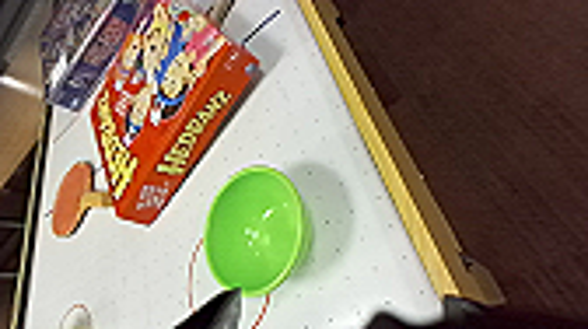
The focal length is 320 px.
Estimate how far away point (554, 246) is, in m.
0.784
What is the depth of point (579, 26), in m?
0.891
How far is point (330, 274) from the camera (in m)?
0.271
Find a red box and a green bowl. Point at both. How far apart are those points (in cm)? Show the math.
Red box: pixel (183, 71), depth ~ 38.2 cm
Green bowl: pixel (257, 236), depth ~ 32.1 cm
Difference in the image plane ~ 20.9 cm
Depth difference = 38.2 - 32.1 = 6.1 cm
Distance = sqrt(difference in the image plane**2 + depth difference**2) = sqrt(20.9**2 + 6.1**2) = 21.8 cm
